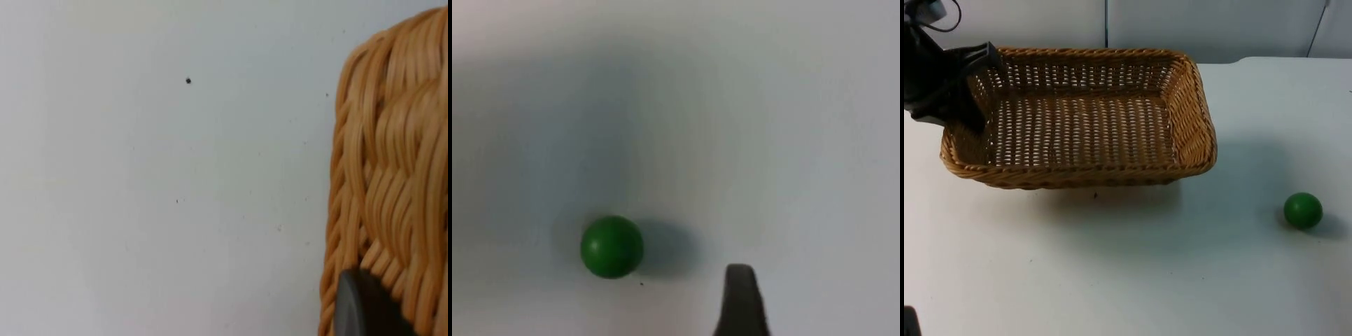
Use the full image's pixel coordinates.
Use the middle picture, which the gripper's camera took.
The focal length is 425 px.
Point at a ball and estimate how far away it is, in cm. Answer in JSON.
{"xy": [611, 246], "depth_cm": 28.5}
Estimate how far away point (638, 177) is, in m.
0.33
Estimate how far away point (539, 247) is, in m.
0.33
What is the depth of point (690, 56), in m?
0.34
